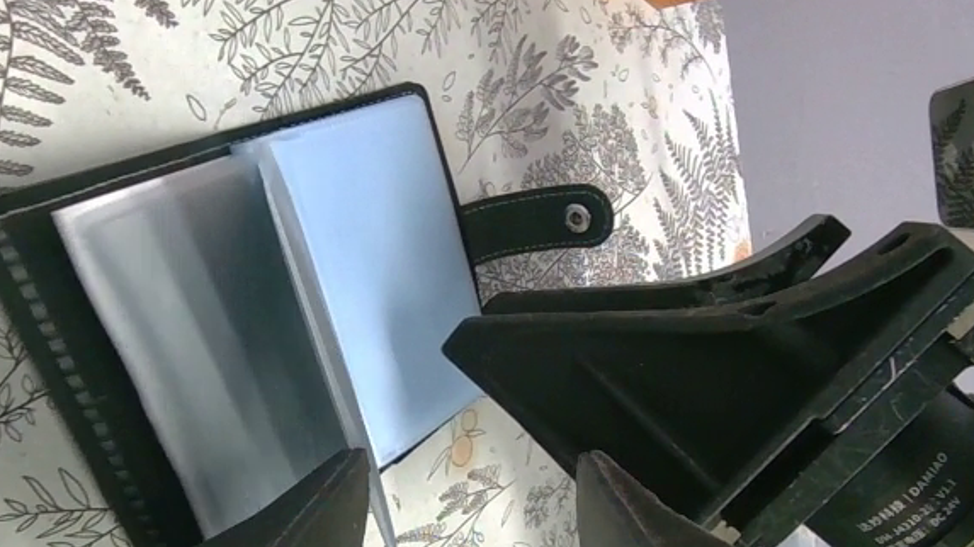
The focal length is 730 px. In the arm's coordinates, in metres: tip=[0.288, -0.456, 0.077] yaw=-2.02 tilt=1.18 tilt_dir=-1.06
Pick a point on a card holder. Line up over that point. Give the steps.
Card holder: at (39, 279)
Going straight down, the gripper lands at: (279, 440)
Error right in the image: about -0.055 m
Error up in the image: about 0.037 m
Image right, in the arm's axes = (cos(yaw), sin(yaw)) = (cos(-2.02), sin(-2.02)) = (-0.434, -0.901)
Image up, in the arm's axes = (-sin(yaw), cos(yaw)) = (0.901, -0.434)
Move = error right * image right + error up * image up = -0.055 * (-0.434, -0.901) + 0.037 * (0.901, -0.434) = (0.057, 0.033) m
New position = tip + move = (0.288, -0.456) + (0.057, 0.033) = (0.345, -0.423) m
Length of the move = sqrt(0.057^2 + 0.033^2) = 0.066 m
Lined up already (within 0.02 m)? 0.066 >= 0.02, so no
